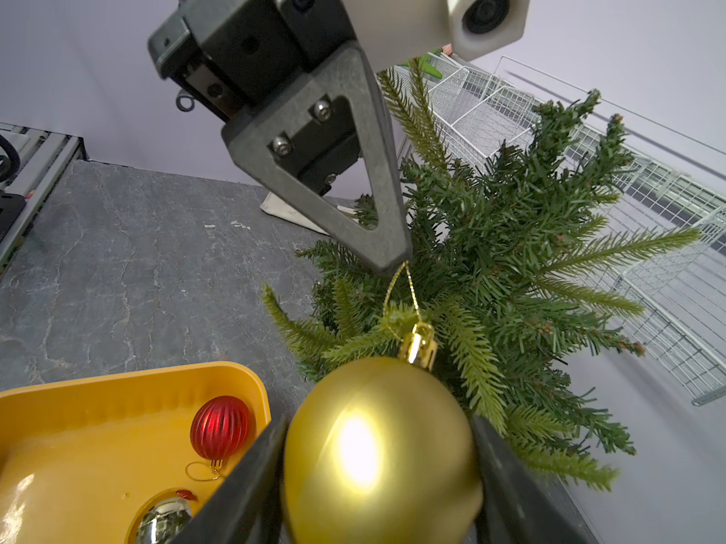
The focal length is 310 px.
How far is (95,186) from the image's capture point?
1.836 ft

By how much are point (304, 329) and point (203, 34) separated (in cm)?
15.5

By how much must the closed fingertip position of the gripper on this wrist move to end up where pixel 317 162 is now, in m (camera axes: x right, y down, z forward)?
(-0.023, -0.092, 0.033)

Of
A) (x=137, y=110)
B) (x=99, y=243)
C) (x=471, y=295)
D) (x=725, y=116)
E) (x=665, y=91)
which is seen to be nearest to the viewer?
(x=471, y=295)

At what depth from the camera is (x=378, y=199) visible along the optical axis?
0.107 meters

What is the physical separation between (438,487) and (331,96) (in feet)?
0.371

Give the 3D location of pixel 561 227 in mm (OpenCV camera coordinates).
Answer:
(117, -25, 174)

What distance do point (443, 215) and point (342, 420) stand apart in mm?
164

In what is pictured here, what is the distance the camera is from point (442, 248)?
22.4 cm

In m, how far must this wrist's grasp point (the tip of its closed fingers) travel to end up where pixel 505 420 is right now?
0.152

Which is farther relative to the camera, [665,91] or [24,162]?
[24,162]

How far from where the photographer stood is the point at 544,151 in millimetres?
176

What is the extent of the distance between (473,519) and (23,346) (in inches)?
19.36

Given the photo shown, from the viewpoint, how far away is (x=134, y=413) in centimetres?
33.6

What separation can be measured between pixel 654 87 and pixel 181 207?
76.4 cm

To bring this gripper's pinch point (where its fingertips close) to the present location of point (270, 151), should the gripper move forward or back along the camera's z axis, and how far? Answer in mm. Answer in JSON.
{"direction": "forward", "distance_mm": 18}

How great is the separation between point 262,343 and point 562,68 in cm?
62.9

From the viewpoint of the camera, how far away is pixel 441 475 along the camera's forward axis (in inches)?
2.74

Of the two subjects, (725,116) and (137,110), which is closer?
(725,116)

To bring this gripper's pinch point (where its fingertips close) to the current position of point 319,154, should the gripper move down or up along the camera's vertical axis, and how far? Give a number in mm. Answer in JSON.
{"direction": "up", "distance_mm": 94}

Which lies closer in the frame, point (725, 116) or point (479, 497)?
point (479, 497)

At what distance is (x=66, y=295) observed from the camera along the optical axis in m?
0.409

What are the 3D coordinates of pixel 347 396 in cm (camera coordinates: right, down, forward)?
(-0.4, 2.9, 7.8)

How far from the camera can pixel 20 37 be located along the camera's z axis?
0.505m

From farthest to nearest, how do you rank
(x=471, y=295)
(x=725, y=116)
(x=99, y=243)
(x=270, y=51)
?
1. (x=99, y=243)
2. (x=725, y=116)
3. (x=471, y=295)
4. (x=270, y=51)

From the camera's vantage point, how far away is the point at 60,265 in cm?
43.5

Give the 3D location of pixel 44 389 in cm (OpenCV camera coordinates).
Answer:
(-28.0, 9.6, 28.1)
